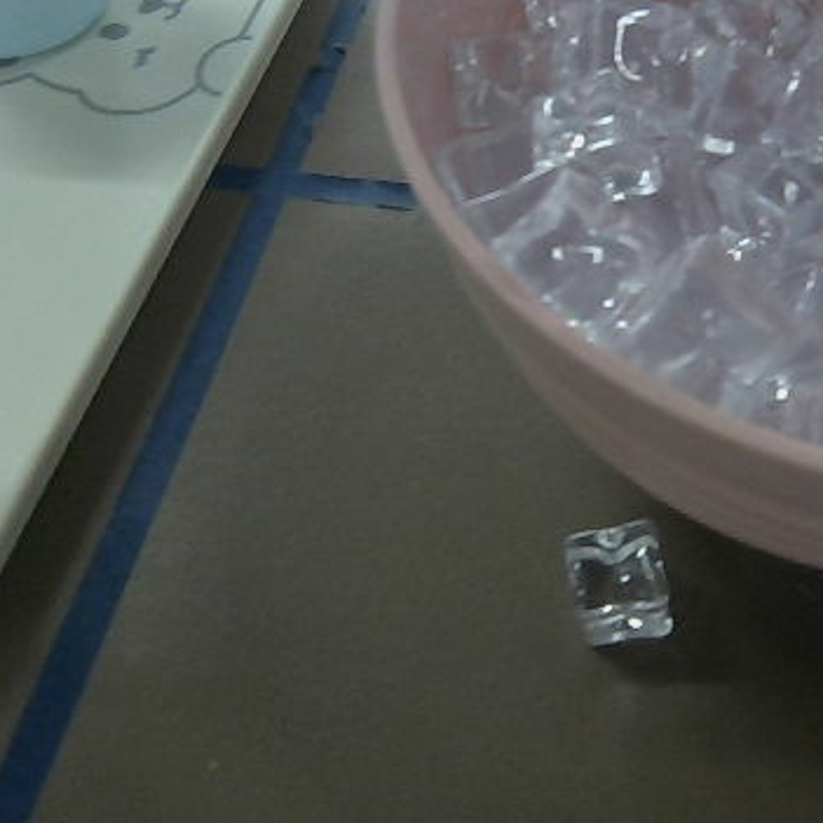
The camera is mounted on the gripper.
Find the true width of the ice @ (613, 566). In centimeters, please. 2.0 cm
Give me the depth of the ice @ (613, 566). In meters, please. 0.231 m
